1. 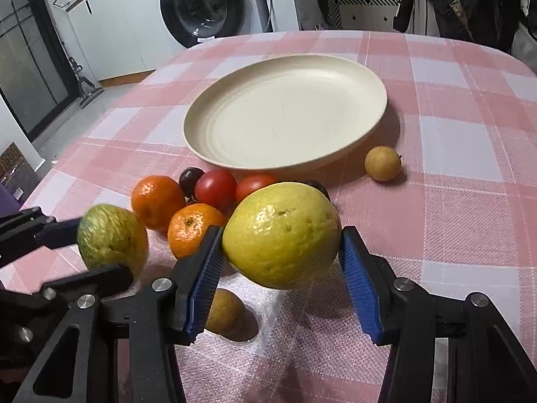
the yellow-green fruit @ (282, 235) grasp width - 4.6 cm
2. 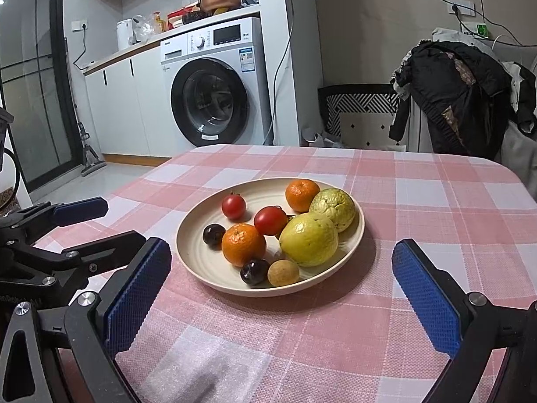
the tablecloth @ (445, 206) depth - 29.2 cm
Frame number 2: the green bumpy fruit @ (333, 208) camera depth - 25.2 cm
